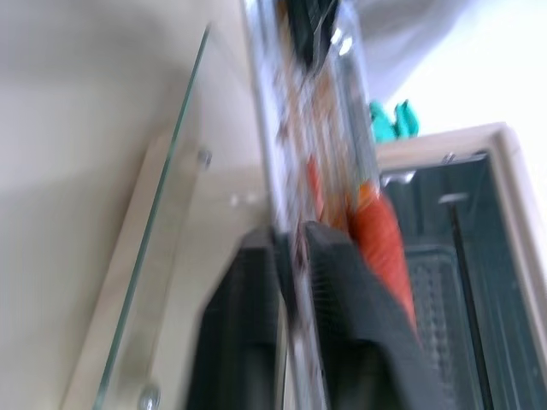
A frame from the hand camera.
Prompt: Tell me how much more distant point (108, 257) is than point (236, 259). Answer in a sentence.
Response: The distance from the camera to point (108, 257) exceeds that to point (236, 259) by 0.081 m.

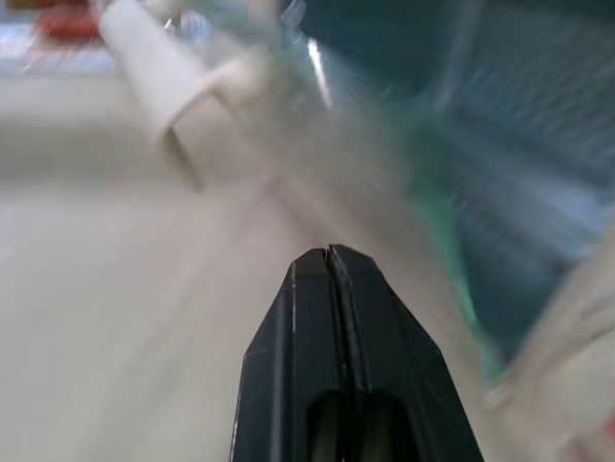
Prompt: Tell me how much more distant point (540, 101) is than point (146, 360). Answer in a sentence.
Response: The distance from the camera to point (540, 101) exceeds that to point (146, 360) by 0.132 m.

